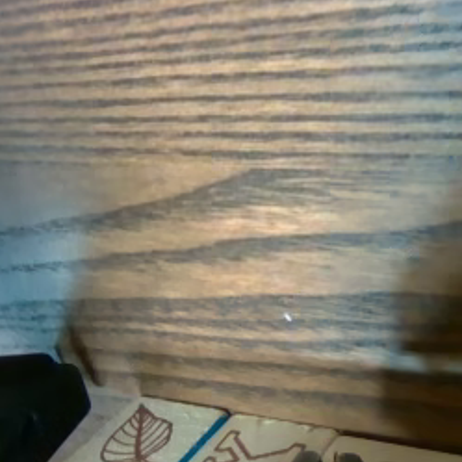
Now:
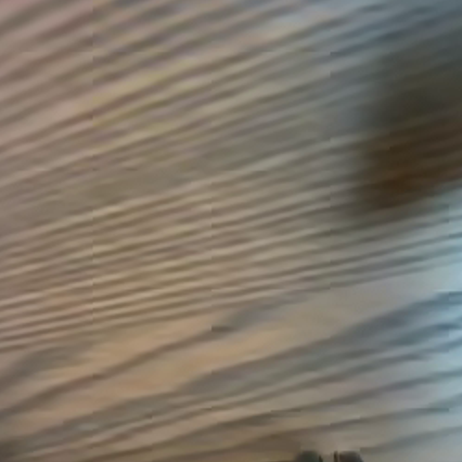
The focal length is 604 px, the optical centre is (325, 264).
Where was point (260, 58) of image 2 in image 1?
out of view
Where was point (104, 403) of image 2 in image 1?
[355, 285]
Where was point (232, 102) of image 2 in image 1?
out of view
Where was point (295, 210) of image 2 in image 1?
out of view
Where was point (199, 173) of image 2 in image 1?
out of view
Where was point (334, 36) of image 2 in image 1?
out of view
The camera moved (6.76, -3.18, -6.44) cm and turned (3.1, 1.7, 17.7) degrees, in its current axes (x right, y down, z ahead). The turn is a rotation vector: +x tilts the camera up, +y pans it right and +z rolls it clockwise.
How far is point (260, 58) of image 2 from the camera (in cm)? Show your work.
Match in image 1: out of view, so can't triangulate
Estimated depth ≈ 10.5 cm
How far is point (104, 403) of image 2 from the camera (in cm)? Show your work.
Match in image 1: (355, 285)
Lens distortion: small
With the camera's turn undone = (355, 285) rotated by (-3.1, -1.7, -17.7) degrees = (347, 310)
Disparity in x = 347 - 104 = 243 px
Pixels from centre = 347 - 325 = 22 px
Depth = (focal length * move right - pixels from centre * move ahead) / disparity = (604 * 6.76 - 22 * (-6.44)) / 243 = (4083.04 - (-141.68)) / 243 = 4224.72 / 243 = 17.4 cm
